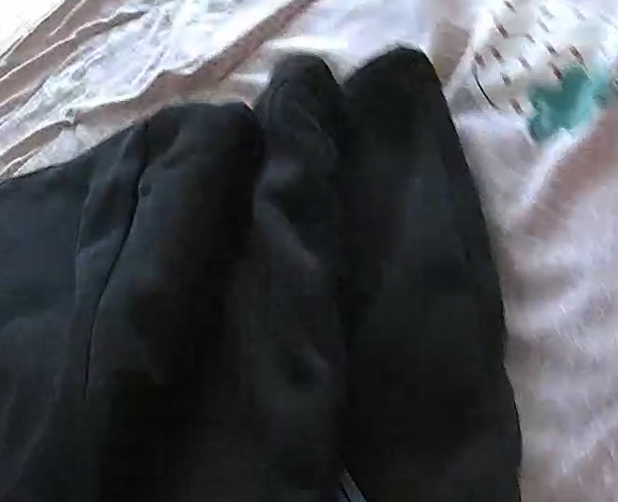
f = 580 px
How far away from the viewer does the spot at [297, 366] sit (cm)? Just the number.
12.5

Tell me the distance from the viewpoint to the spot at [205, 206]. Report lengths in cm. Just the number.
15.2

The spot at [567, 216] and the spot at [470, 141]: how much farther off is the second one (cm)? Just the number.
3.2

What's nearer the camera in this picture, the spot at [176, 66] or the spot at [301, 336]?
spot at [301, 336]

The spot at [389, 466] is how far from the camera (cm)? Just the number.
12.0

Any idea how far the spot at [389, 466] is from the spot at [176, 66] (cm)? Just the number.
27.6

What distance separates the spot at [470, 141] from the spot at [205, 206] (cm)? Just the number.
9.6

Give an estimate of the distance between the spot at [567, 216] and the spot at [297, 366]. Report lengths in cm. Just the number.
9.3

